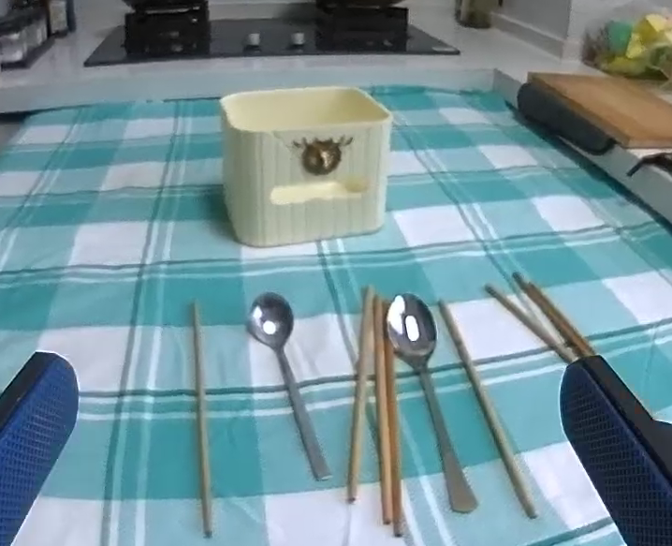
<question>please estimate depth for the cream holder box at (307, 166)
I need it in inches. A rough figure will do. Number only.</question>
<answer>21</answer>
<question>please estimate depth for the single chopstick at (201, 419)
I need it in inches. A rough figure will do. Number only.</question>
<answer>15</answer>
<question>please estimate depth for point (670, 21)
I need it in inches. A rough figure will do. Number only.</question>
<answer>35</answer>
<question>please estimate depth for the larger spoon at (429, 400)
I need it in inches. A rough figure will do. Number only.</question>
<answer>16</answer>
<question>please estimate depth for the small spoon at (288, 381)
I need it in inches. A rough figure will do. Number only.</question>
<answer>16</answer>
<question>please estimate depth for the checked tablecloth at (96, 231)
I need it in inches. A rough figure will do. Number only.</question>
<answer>23</answer>
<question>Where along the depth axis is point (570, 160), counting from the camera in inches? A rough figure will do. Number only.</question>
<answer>32</answer>
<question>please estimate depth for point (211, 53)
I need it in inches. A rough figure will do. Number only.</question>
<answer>40</answer>
